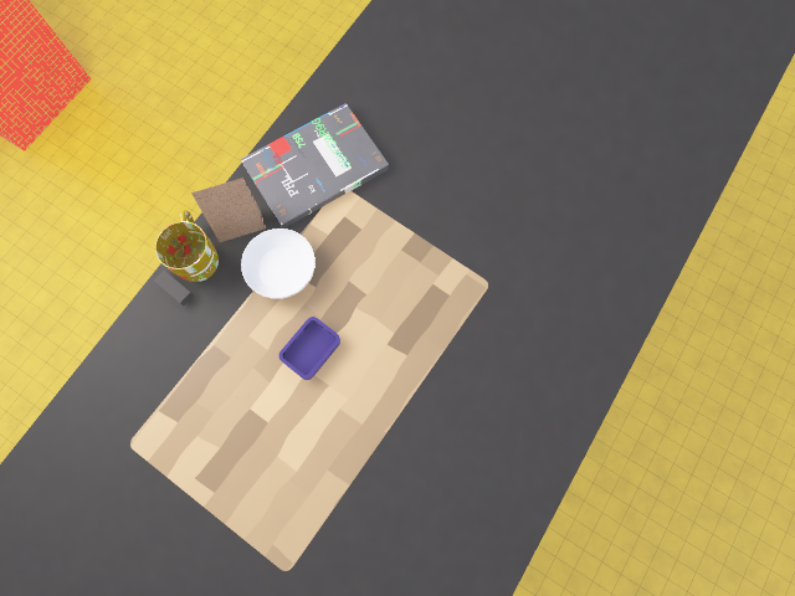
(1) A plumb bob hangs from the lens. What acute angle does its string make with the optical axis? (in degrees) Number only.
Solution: 16
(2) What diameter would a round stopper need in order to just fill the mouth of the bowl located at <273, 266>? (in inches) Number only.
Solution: 5
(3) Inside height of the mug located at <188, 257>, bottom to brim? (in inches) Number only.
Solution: 3
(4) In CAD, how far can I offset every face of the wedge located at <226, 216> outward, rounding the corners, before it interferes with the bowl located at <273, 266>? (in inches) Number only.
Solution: 1
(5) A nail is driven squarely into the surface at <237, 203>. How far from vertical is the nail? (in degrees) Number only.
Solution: 73
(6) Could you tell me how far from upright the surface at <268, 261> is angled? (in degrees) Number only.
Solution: 89
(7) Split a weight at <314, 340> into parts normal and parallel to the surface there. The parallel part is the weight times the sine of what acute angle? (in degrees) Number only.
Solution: 0
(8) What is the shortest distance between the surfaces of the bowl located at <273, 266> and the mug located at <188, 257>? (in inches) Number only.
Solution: 2
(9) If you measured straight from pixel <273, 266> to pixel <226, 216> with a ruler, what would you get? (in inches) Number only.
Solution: 4
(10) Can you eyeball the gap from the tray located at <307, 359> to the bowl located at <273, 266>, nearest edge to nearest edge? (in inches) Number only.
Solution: 2
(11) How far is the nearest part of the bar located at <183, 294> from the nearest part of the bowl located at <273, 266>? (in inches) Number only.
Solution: 4
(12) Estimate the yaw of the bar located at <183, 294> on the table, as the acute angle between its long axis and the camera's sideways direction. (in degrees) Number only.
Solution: 39
